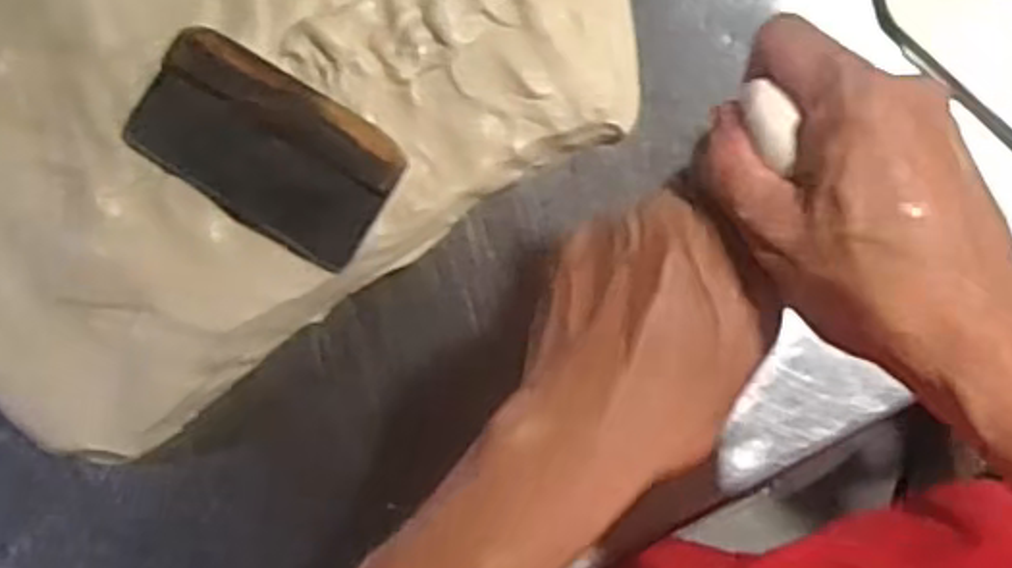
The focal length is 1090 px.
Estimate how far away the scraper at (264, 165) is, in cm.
59.3
